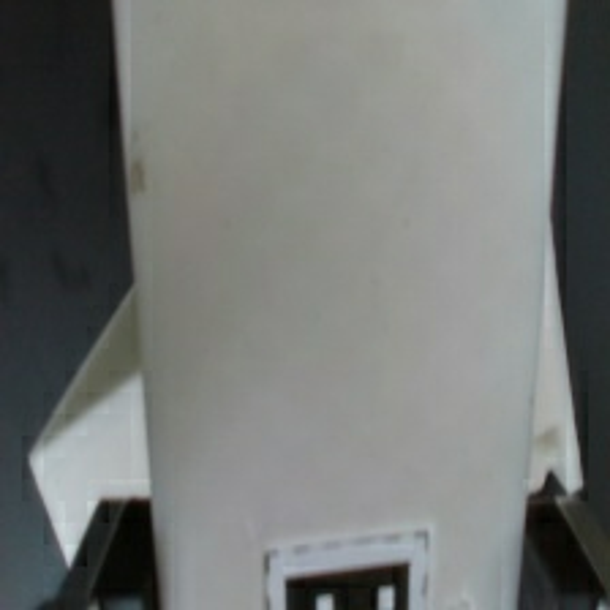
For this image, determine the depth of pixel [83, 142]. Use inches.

8.6

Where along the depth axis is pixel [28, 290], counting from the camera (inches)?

9.0

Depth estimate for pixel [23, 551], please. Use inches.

9.9

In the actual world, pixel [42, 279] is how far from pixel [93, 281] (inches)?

1.0

